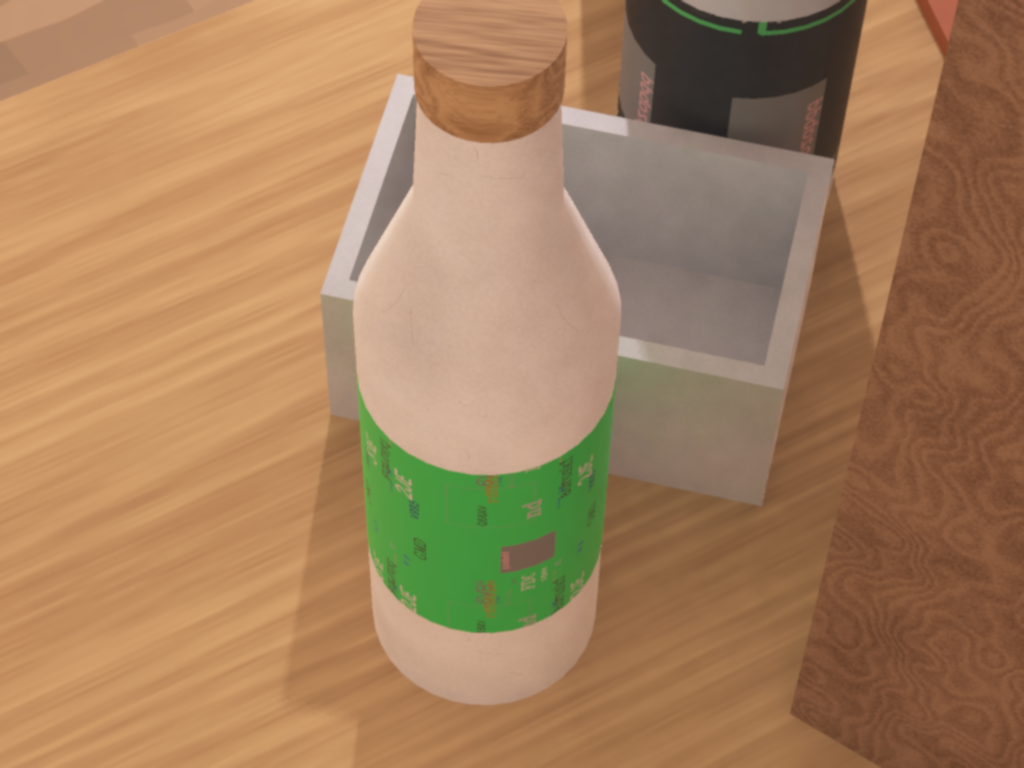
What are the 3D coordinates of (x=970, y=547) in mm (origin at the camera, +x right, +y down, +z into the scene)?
(101, 36, 554)

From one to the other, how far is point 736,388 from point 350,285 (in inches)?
4.13

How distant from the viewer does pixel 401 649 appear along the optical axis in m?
0.66

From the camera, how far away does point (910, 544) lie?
568mm

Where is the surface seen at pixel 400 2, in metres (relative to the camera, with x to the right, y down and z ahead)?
(-0.035, -0.121, 0.799)

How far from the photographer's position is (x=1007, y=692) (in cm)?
59.0

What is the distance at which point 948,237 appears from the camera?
481mm

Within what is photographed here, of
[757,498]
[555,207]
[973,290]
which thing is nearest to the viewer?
[973,290]

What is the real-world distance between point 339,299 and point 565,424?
123 millimetres

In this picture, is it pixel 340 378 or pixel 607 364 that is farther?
pixel 340 378

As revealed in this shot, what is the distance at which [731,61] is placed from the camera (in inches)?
26.47

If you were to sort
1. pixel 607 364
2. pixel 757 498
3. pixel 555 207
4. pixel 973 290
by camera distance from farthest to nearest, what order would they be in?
1. pixel 757 498
2. pixel 607 364
3. pixel 555 207
4. pixel 973 290

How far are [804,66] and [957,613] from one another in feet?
0.56

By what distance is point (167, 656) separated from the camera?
0.67 meters

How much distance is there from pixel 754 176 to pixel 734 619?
12.2 centimetres

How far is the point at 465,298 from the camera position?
52.9cm

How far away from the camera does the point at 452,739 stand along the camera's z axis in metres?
0.66

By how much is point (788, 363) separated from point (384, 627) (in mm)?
126

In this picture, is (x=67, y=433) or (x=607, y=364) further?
(x=67, y=433)

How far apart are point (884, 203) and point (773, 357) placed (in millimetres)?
121

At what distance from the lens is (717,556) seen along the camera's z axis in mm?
688

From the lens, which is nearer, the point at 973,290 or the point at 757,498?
the point at 973,290

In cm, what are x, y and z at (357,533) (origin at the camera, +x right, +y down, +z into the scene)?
(-4.2, 4.1, 69.1)
